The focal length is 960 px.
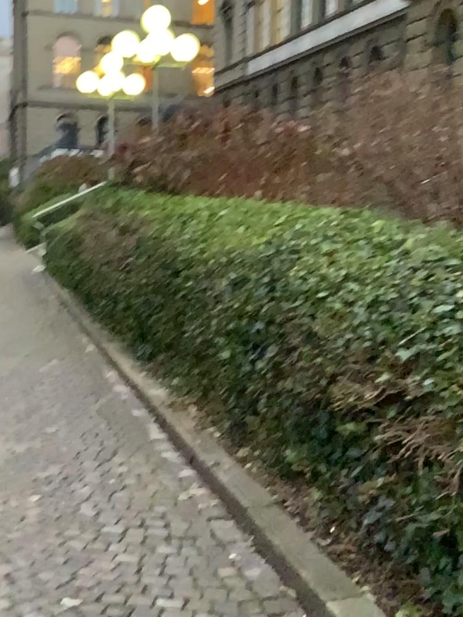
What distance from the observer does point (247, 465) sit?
4.78 meters

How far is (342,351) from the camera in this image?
13.8 ft

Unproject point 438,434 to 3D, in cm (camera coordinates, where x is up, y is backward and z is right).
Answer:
(-43, -333, 72)

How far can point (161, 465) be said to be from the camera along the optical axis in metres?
4.94

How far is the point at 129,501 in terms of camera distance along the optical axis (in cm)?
446

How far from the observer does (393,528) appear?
3.44 metres

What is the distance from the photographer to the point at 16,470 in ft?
15.9

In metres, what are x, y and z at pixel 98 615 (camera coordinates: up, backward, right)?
(-1.06, -3.34, -0.46)

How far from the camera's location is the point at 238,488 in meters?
4.57

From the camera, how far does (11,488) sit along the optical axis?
4614 millimetres

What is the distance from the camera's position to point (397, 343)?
3.66m
